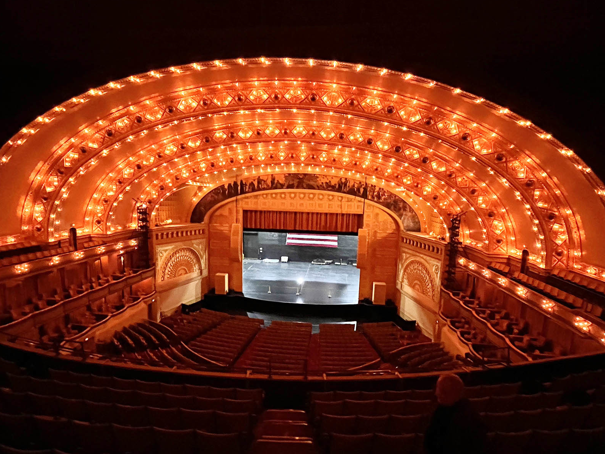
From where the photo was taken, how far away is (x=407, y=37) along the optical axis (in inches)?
245

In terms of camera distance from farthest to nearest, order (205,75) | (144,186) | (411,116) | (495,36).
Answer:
1. (144,186)
2. (411,116)
3. (205,75)
4. (495,36)

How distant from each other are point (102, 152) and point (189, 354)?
8.08 meters

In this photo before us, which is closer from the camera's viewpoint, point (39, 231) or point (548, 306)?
point (548, 306)

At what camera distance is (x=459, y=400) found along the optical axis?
257cm

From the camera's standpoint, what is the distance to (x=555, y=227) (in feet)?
36.1

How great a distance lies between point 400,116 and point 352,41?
476 cm

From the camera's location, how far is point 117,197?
15.4 metres

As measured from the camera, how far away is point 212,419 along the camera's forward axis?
4101 mm

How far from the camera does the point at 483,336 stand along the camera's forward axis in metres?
12.0

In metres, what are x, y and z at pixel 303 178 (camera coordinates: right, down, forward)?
(0.04, -2.86, 19.22)

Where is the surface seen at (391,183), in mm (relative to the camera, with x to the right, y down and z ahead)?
(4611, -2248, 16945)

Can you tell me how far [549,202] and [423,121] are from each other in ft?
16.4

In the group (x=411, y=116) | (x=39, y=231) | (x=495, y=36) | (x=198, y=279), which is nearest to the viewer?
(x=495, y=36)

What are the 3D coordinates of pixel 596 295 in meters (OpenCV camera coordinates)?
(8.31, 1.95, 9.27)

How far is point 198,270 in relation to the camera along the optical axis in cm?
2058

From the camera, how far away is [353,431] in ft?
13.5

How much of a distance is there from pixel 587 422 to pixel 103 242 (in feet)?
55.5

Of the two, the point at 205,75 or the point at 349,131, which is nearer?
the point at 205,75

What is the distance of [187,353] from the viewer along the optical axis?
35.8 feet

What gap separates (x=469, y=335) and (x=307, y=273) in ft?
44.0

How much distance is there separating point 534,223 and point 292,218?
485 inches

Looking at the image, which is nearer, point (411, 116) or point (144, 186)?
point (411, 116)
